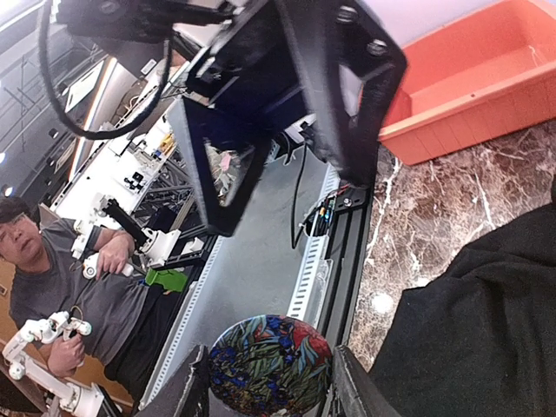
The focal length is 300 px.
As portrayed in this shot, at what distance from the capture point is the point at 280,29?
115 millimetres

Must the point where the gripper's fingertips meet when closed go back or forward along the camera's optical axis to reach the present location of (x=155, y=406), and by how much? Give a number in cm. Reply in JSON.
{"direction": "back", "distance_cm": 3.7}

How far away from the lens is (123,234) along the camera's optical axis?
3.191 feet

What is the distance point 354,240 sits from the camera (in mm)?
458

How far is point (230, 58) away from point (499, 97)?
345 millimetres

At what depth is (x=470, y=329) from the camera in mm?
220

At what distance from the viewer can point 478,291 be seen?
229 mm

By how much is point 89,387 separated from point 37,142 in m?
4.263

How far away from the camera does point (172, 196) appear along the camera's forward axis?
3.511m

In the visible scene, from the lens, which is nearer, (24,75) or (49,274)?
(49,274)

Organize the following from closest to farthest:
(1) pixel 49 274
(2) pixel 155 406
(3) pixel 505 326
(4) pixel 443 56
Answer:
(2) pixel 155 406
(3) pixel 505 326
(4) pixel 443 56
(1) pixel 49 274

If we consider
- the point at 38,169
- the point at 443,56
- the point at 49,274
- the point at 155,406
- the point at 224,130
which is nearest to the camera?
the point at 155,406

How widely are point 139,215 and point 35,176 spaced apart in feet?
6.856

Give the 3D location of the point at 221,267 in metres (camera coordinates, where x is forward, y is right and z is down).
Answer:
(0.725, -0.119, 0.144)

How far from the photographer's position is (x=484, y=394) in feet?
0.613

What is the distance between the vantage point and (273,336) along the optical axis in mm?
91

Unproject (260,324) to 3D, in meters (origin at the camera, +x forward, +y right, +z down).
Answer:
(0.092, -0.003, 0.038)

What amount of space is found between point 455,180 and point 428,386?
11.05 inches

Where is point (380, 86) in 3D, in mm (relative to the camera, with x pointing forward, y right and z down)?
(111, 46, -51)

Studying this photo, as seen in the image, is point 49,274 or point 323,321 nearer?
point 323,321

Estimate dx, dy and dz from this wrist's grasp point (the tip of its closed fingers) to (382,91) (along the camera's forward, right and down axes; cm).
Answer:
(1.6, 4.6, -10.0)

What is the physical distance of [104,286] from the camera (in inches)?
36.09

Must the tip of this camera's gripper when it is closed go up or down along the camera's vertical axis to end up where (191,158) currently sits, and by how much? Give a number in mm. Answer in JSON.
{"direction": "up", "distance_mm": 77}

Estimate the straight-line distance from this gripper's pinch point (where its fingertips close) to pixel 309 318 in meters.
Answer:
0.351

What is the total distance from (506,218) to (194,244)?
2.675ft

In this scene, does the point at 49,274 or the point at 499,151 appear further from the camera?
the point at 49,274

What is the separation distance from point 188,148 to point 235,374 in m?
0.106
